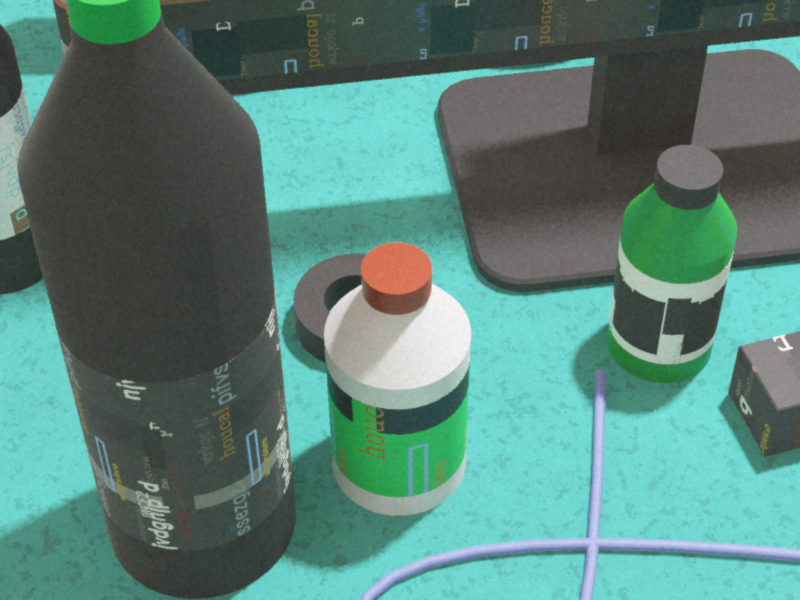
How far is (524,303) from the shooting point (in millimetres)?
840

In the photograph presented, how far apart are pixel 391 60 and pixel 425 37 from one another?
22 millimetres

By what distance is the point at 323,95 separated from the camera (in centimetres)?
95.4

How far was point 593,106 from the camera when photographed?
35.34 inches

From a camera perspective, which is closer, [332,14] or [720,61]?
[332,14]

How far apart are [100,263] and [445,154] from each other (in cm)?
38.9

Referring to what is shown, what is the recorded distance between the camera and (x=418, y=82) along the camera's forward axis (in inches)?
37.84

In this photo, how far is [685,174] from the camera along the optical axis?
726 millimetres

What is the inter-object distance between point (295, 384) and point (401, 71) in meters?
0.171

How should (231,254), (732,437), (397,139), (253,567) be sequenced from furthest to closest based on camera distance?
(397,139)
(732,437)
(253,567)
(231,254)

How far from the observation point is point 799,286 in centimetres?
84.7

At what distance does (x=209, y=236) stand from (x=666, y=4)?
35.2 cm

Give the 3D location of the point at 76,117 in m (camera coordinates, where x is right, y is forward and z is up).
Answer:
(-0.109, 0.538, 0.062)

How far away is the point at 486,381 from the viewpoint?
0.805m

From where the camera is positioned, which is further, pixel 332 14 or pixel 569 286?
pixel 569 286

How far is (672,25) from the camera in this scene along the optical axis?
2.715ft

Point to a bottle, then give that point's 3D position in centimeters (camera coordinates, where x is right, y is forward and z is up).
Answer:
[163, 301], at (-8.5, 57.3, -0.1)

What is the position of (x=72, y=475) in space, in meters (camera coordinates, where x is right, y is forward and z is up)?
(-0.158, 0.767, -0.085)
